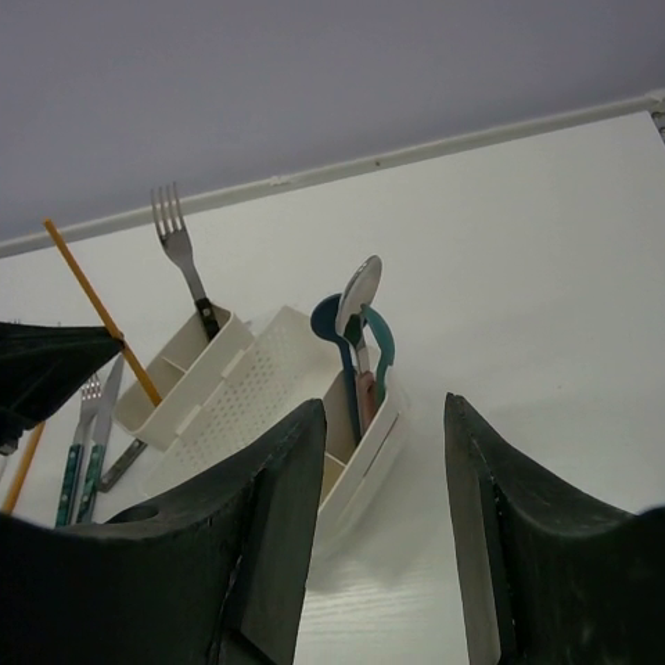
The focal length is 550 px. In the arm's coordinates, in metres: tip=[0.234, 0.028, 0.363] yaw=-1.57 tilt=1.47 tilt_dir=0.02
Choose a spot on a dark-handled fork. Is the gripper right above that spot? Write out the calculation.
Dark-handled fork: pixel (173, 236)
Spot straight below the gripper: (501, 597)
Error right in the picture: about -0.222 m
Error up in the picture: about 0.250 m
Picture right, in the arm's axes = (cos(yaw), sin(yaw)) = (cos(-1.57), sin(-1.57)) = (0.001, -1.000)
Picture up, in the arm's axes = (-sin(yaw), cos(yaw)) = (1.000, 0.001)
Move = error right * picture right + error up * picture up = -0.222 * (0.001, -1.000) + 0.250 * (1.000, 0.001) = (0.250, 0.222) m
Target = tip + move = (0.234, 0.028) + (0.250, 0.222) = (0.484, 0.250) m
Distance to move = sqrt(0.250^2 + 0.222^2) = 0.334 m
Lined up (within 0.02 m)? 0.334 >= 0.02, so no
